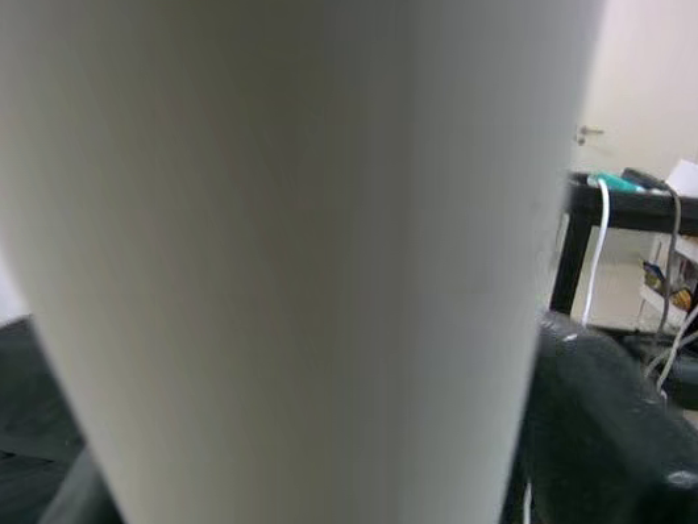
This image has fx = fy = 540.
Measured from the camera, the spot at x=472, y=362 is 61 millimeters away.
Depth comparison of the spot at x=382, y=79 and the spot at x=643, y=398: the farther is the spot at x=643, y=398.
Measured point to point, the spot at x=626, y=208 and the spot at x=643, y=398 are 780 millimeters apart.
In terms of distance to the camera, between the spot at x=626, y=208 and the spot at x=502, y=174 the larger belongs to the spot at x=626, y=208.
